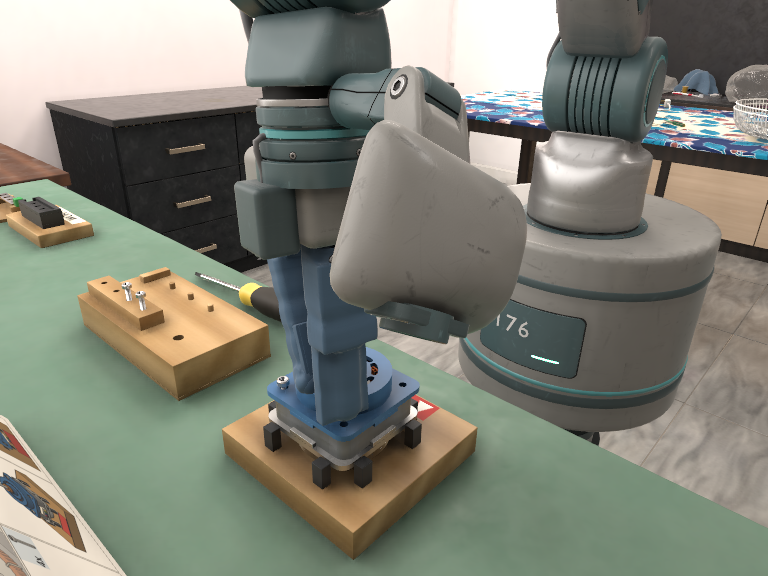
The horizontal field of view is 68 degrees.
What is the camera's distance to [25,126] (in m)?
2.298

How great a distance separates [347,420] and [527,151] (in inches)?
109.69

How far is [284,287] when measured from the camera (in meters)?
0.351

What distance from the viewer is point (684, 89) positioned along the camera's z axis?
9.934 feet

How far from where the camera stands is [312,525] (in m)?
0.375

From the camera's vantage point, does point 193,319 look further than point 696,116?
No

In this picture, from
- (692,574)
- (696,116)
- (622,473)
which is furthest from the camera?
(696,116)

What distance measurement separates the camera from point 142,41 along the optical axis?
253.5cm

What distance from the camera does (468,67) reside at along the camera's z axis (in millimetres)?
4094

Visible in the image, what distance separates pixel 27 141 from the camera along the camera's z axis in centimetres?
231.9

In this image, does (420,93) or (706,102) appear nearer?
(420,93)

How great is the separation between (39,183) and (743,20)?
332.9cm

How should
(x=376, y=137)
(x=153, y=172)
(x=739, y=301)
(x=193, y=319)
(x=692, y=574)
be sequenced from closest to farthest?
(x=376, y=137)
(x=692, y=574)
(x=193, y=319)
(x=153, y=172)
(x=739, y=301)

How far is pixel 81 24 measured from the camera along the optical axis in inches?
91.98

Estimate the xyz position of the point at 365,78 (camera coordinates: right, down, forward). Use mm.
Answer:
(-8, -89, 240)

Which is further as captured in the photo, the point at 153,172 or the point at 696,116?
the point at 696,116

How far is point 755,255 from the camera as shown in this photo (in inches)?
113.79

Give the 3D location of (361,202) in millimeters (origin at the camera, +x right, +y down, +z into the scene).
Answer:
(-7, -26, 175)

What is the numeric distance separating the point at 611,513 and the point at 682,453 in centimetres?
140.9

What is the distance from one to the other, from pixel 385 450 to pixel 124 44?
264.7cm

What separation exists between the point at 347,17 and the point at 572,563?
1.107ft

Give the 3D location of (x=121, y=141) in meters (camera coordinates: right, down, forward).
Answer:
(-0.933, -0.521, 2.011)

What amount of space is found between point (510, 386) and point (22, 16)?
240.5 cm
